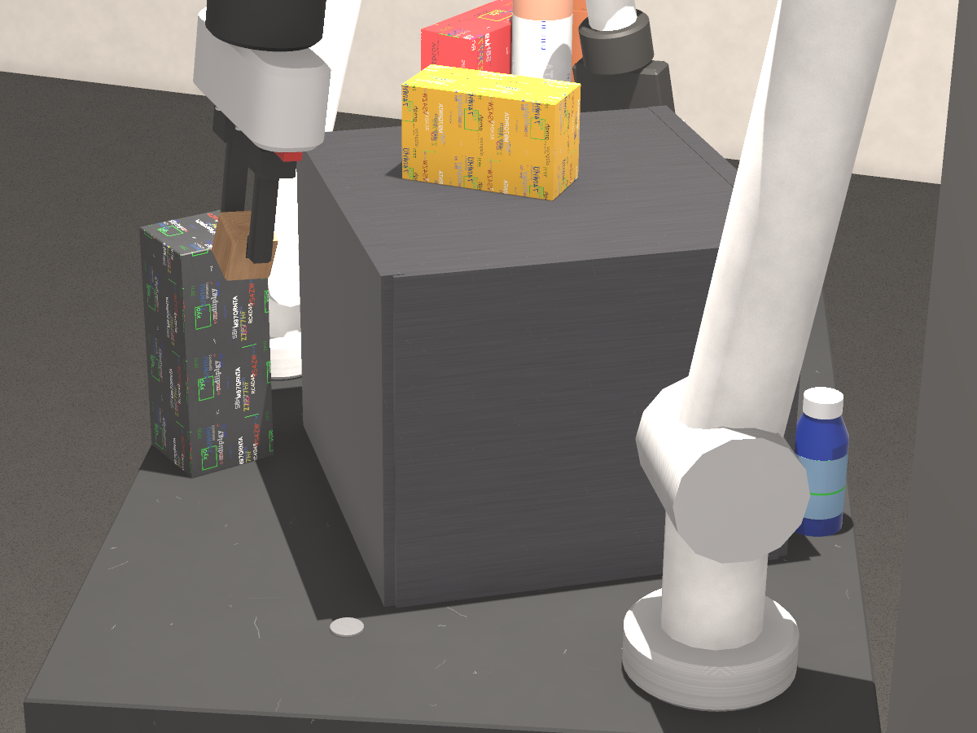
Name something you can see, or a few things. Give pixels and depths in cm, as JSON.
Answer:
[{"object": "cube", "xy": [236, 247], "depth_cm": 135.2}, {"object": "box", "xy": [204, 351], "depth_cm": 177.7}]

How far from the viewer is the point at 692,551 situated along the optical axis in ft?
4.90

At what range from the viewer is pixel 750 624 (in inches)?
59.85

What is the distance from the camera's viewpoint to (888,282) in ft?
14.99

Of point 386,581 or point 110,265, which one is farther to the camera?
point 110,265

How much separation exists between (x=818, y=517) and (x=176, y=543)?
1.610 ft

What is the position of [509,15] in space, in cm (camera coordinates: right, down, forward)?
(2.1, -35.5, 228.4)

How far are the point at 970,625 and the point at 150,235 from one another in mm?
870

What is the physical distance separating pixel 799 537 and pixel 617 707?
28.3 centimetres

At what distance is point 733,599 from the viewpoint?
150.4 centimetres

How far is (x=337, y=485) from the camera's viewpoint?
177.3 centimetres

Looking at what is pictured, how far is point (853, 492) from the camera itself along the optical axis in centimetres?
373.1

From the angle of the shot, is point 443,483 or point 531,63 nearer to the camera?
point 443,483

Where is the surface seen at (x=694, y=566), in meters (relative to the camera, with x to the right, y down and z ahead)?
(0.137, 0.132, 1.496)

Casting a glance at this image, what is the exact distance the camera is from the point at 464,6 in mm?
5316

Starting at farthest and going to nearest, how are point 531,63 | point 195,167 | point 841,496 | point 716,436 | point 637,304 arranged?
point 195,167 > point 531,63 > point 841,496 > point 637,304 > point 716,436

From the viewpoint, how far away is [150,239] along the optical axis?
5.826 feet

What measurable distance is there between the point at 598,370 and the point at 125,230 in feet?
10.88
